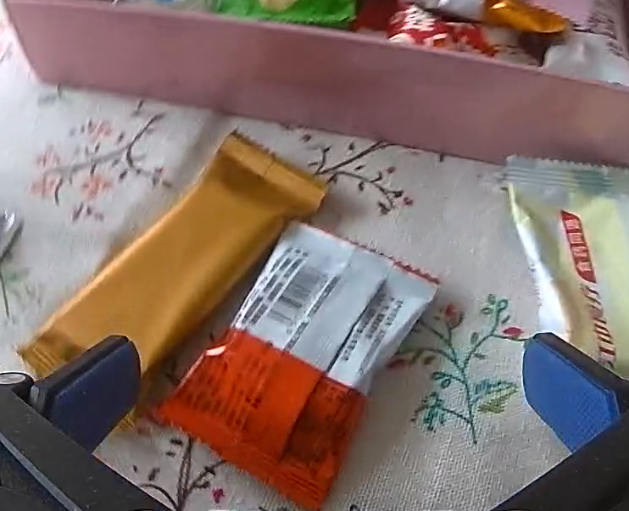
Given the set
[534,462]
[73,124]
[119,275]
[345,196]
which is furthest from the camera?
[73,124]

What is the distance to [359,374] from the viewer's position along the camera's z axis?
0.552 ft

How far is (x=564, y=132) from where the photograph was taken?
19.4 centimetres

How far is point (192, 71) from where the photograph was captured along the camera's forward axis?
219 millimetres

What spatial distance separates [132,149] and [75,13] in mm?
55

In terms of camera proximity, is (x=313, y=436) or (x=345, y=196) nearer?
(x=313, y=436)

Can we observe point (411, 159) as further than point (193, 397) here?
Yes

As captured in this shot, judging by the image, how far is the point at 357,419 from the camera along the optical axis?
0.167 meters

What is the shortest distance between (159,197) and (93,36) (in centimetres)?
6.8

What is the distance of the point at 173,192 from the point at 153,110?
44mm

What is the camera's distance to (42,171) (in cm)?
22.1

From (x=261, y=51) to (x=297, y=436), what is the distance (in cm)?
12.2

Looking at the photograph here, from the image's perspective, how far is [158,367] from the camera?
17.5 centimetres

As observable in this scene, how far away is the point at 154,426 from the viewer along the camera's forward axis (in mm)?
170

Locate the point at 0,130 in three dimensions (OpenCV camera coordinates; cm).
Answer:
(-13.0, -4.9, 23.5)

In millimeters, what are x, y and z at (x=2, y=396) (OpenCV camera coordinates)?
(-46, 22, 84)

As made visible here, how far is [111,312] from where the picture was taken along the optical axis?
178 millimetres
